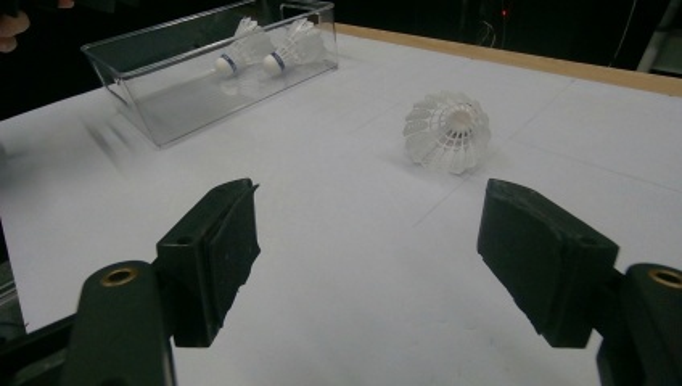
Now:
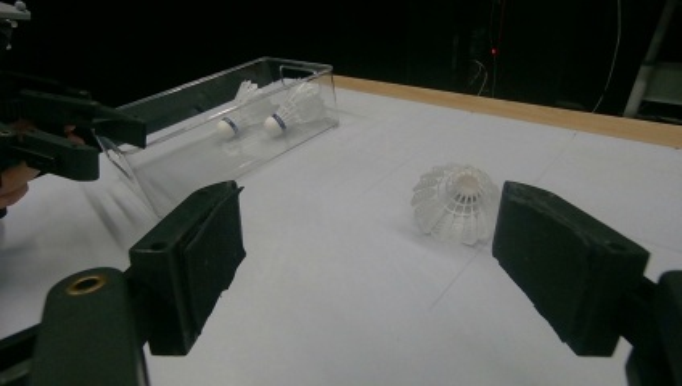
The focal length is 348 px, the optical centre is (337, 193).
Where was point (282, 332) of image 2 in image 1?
[274, 243]
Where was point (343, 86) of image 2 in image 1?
[344, 32]
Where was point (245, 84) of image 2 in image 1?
[244, 21]
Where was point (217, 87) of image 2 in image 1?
[216, 25]
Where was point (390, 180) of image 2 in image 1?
[385, 118]
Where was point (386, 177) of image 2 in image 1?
[382, 115]
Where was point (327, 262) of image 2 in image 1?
[319, 187]
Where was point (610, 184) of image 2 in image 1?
[599, 125]
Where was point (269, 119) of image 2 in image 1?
[268, 58]
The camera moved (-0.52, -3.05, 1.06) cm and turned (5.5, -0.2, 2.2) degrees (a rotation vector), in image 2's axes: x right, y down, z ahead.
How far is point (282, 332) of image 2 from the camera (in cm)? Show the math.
Match in image 1: (274, 243)
Lens distortion: small
With the camera's turn undone = (274, 243) rotated by (-5.5, 0.2, -2.2) degrees = (277, 280)
Disparity in y = 280 - 332 = -52 px
Pixels from centre = 280 - 193 = 87 px
Depth = (focal length × move down - pixels from centre × move ahead) / disparity = (348 × (-3.05) - 87 × 1.06) / (-52) = (-1061.4 - 92.22) / (-52) = -1153.62 / (-52) = 22.2 cm
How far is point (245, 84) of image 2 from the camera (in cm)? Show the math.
Match in image 1: (244, 21)
Lens distortion: small
With the camera's turn undone = (244, 21) rotated by (-5.5, 0.2, -2.2) degrees = (243, 64)
Disparity in y = 64 - 84 = -20 px
Pixels from centre = 64 - 193 = -129 px
Depth = (focal length × move down - pixels from centre × move ahead) / disparity = (348 × (-3.05) - (-129) × 1.06) / (-20) = (-1061.4 - (-136.74)) / (-20) = -924.66 / (-20) = 46.2 cm
